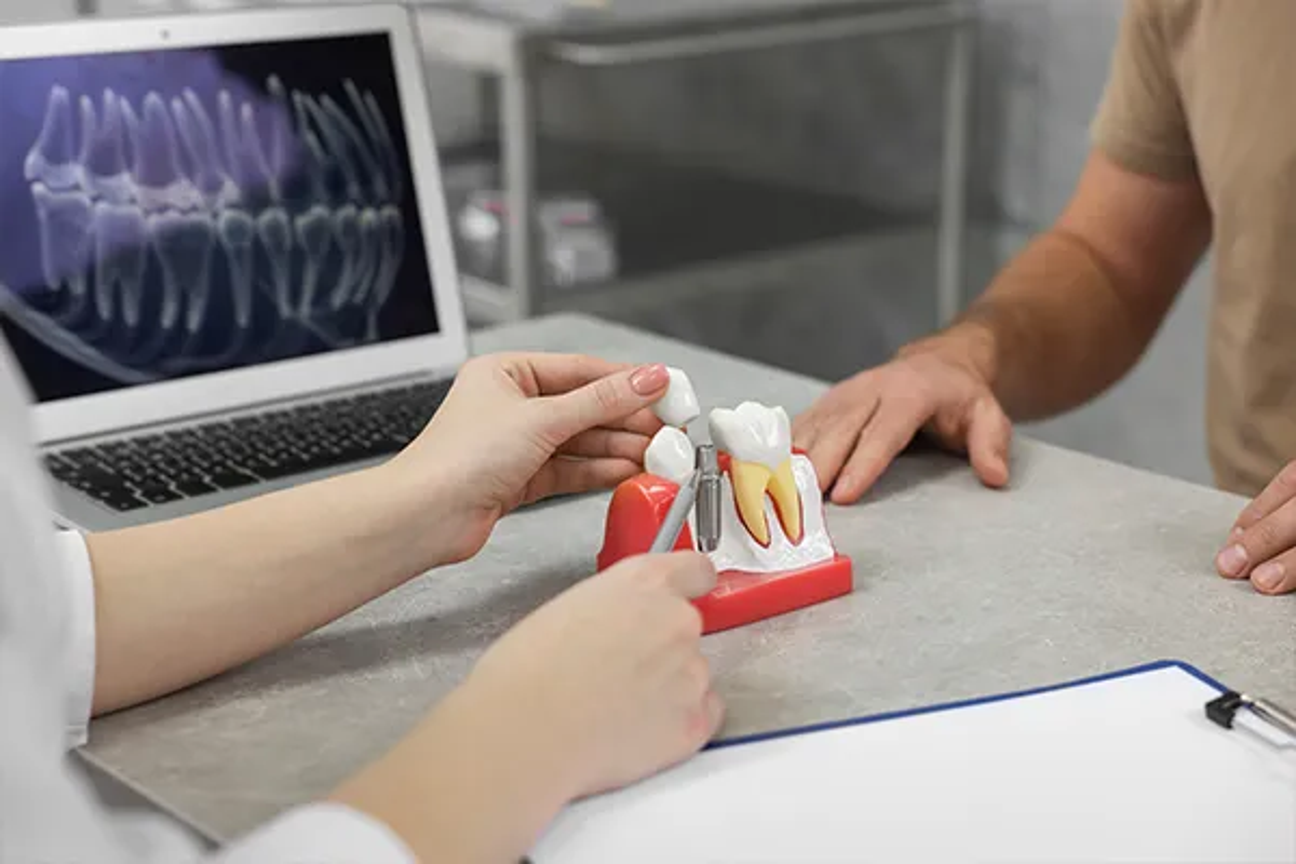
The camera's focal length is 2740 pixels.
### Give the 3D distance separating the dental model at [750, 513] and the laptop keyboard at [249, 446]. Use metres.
0.37 m

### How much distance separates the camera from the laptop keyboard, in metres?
1.58 m

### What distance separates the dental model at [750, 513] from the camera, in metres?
1.34 m

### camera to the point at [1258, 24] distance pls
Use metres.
1.77 m

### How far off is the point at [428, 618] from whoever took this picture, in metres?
1.34 m

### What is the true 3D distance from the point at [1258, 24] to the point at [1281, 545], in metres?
0.51 m

